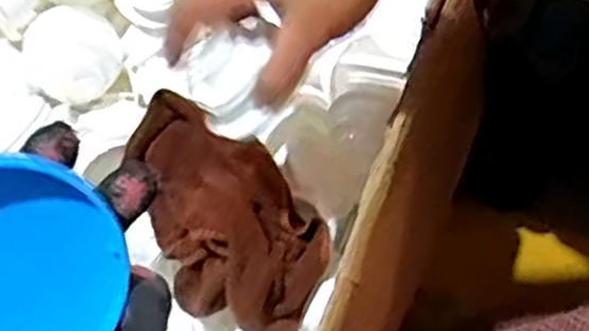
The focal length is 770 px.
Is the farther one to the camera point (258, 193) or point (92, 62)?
point (92, 62)

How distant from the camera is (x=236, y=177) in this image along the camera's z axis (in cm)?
50.9

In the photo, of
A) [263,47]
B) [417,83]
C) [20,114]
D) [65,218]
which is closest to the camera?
[65,218]

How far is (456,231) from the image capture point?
807mm

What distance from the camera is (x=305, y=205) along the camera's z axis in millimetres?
532

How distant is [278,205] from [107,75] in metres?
0.20

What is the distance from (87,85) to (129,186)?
1.166ft

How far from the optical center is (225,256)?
486 millimetres

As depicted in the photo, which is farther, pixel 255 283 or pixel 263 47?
pixel 255 283

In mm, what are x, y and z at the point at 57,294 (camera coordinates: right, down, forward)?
(-82, 45, 276)

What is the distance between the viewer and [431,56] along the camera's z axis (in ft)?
1.48

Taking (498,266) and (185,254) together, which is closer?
(185,254)

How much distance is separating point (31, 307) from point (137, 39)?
0.40 m

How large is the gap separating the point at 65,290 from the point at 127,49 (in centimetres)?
40.3

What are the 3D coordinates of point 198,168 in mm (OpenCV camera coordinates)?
(-64, 2, 522)

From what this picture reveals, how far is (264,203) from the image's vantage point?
1.662ft

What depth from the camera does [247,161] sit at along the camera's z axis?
517 mm

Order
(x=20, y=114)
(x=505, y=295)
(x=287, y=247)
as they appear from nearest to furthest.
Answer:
(x=287, y=247), (x=20, y=114), (x=505, y=295)

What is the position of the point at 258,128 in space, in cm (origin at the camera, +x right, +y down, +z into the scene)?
(-2.0, -2.1, 42.0)

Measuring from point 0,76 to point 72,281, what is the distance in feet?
1.20

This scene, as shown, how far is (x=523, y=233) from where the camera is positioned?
0.82m

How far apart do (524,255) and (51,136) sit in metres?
0.65

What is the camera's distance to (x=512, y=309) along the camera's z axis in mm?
789
